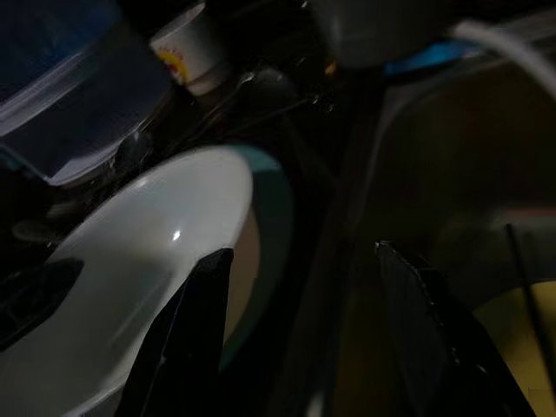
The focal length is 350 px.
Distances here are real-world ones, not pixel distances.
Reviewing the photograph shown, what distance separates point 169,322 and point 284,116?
0.895 ft

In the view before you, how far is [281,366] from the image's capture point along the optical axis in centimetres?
16.5

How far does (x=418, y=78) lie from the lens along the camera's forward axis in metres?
0.300

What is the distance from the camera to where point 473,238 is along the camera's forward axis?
339 mm

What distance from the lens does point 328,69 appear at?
14.02 inches

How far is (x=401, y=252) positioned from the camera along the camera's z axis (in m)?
0.098

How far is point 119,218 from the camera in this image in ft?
0.750

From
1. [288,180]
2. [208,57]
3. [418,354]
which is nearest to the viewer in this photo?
[418,354]

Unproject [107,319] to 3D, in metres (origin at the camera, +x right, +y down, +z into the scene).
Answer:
(-0.099, 0.068, 0.204)

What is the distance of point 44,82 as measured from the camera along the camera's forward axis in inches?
14.88

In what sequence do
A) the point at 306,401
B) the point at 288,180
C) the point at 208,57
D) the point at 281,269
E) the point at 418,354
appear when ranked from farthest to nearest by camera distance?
the point at 208,57 → the point at 288,180 → the point at 281,269 → the point at 306,401 → the point at 418,354

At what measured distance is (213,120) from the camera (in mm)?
398

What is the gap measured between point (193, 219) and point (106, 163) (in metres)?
0.278

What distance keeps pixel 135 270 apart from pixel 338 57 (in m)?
0.241

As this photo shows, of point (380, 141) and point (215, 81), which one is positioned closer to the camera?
point (380, 141)

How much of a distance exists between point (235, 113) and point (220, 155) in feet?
0.666

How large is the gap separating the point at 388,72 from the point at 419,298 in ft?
0.884

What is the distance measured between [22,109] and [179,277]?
0.318 m

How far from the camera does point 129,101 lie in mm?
451

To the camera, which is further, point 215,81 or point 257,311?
point 215,81

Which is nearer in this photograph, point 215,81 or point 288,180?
point 288,180

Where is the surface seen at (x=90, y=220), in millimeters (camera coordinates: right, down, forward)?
(-124, 12, 233)

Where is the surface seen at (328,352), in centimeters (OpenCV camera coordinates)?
(2.6, 7.4, 17.3)
